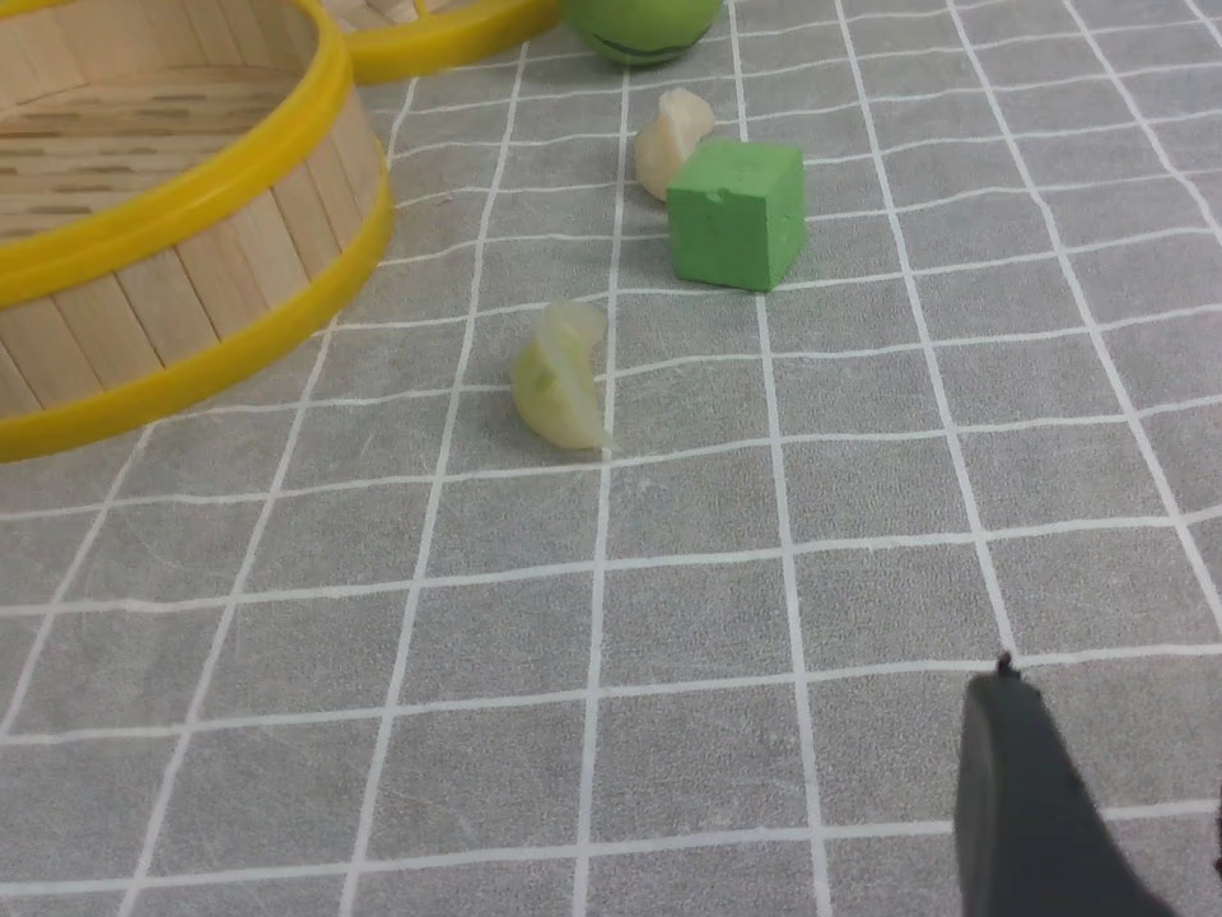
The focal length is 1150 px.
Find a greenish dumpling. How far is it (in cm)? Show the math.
Pixel: (560, 377)
Opposite edges: (512, 379), (595, 376)
Apparent size = √((595 − 512)² + (379 − 376)²) = 83 px
Actual size ≈ 2.5 cm
Depth = focal length × actual size ÷ apparent size = 1150 × 2.5 ÷ 83 = 34.6 cm
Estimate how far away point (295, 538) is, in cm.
32.3
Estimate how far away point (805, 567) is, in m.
0.29
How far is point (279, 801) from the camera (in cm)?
26.1
